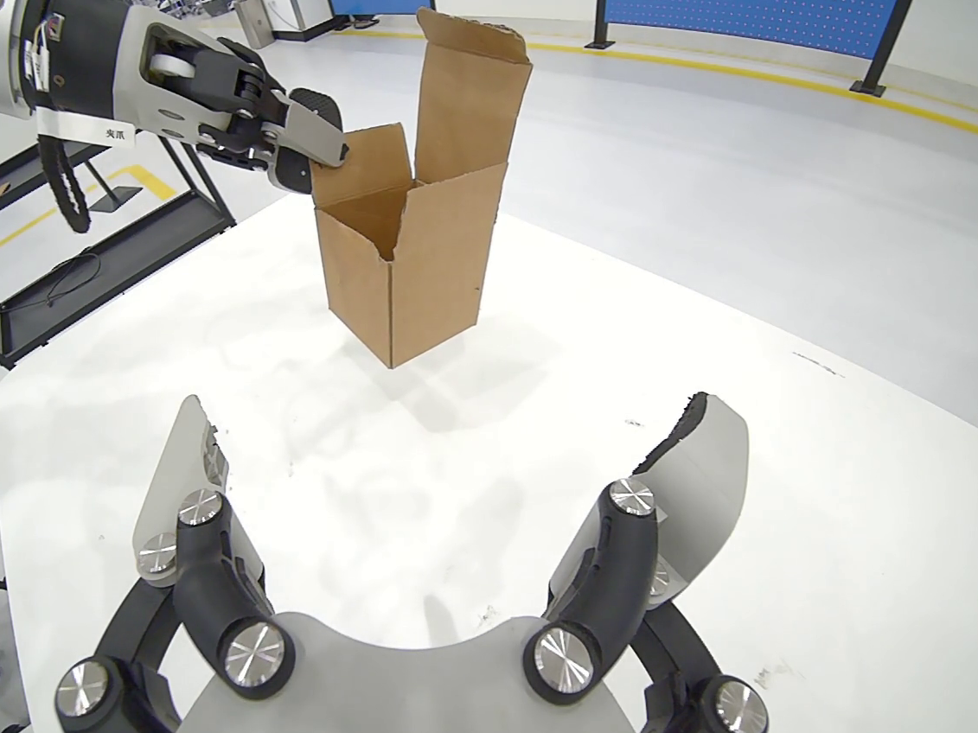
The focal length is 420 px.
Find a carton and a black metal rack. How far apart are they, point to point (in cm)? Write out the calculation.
Carton: at (406, 265), depth ≈ 24.8 cm
Black metal rack: at (129, 259), depth ≈ 133.8 cm
Gap in the image plane ≈ 100.0 cm
Depth gap = 133.8 - 24.8 = 109.0 cm
Total distance = √(gap in the image plane² + depth gap²) = √(100.0² + 109.0²) = 147.9 cm
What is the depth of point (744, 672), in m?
0.205
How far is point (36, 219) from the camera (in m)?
2.505
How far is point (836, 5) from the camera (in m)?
1.654
